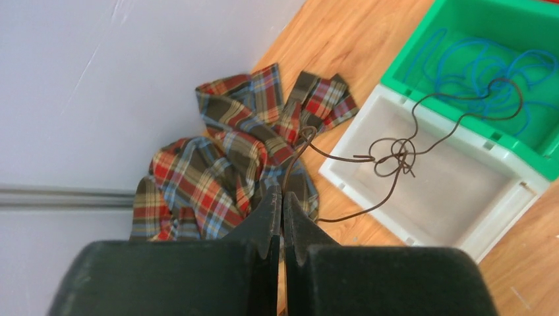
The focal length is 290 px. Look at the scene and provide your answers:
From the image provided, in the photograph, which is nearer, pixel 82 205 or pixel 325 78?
pixel 325 78

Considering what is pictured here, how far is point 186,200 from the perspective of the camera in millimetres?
477

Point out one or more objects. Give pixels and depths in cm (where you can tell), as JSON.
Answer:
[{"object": "white bin", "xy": [507, 210], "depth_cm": 26.5}, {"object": "thin dark brown cable", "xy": [395, 155]}, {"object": "green bin", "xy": [422, 49], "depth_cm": 31.2}, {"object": "blue cable", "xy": [474, 66]}]

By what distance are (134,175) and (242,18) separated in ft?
1.179

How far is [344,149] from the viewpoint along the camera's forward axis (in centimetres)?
32.8

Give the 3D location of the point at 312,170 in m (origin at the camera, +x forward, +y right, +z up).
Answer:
(0.431, 0.042, -0.015)

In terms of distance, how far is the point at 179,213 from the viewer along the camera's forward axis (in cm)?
46.1

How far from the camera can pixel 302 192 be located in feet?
1.347

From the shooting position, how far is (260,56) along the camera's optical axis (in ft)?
1.705

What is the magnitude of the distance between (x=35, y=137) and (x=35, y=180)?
0.286ft

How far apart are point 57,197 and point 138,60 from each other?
278mm

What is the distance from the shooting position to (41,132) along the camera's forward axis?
15.81 inches

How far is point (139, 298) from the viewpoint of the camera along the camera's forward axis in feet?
0.098

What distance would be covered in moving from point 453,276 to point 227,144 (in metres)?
0.446

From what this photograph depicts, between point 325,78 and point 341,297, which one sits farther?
point 325,78

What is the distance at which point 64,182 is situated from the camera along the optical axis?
1.571 feet

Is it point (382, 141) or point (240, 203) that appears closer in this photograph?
point (382, 141)

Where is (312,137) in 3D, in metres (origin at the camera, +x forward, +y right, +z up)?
(0.428, 0.042, 0.035)
